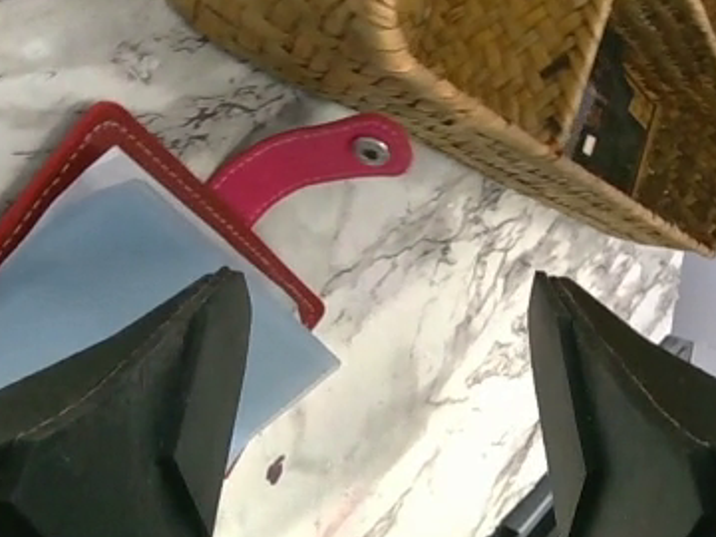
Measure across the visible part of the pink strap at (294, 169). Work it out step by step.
Physical size: about 5.1 cm
Opposite edges: (217, 196), (405, 131)
Size in the image = sqrt((405 - 217)^2 + (196 - 131)^2) = 199 px
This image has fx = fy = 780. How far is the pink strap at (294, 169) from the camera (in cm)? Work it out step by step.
Distance = focal length * physical size / size in the image = 780 * 5.1 / 199 = 20.0 cm
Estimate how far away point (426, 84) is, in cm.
15.8
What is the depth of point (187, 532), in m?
0.113
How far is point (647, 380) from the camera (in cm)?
9.1
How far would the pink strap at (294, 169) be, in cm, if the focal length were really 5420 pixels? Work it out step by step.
Distance = focal length * physical size / size in the image = 5420 * 5.1 / 199 = 138.9 cm
